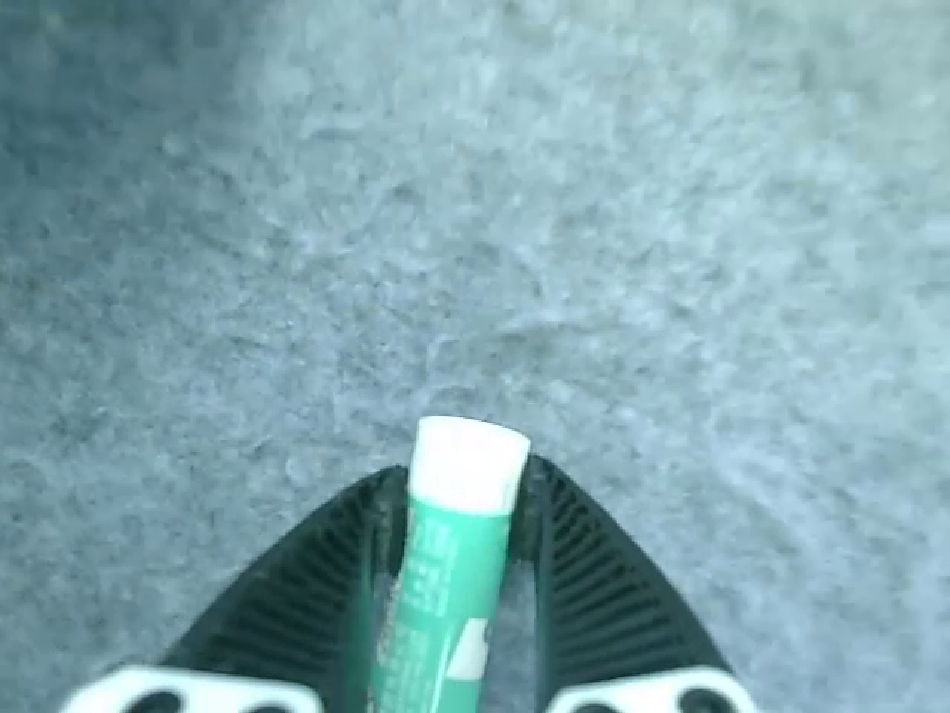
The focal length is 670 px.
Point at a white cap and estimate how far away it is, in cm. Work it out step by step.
Location: (469, 467)
Edges: (413, 452), (520, 479)
Apparent size = √((520 − 413)² + (479 − 452)²) = 110 px
Actual size ≈ 2.0 cm
Distance = focal length × actual size / apparent size = 670 × 2.0 / 110 = 12.2 cm
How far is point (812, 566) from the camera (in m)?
0.13
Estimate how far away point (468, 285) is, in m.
0.13
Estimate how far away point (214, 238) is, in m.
0.14
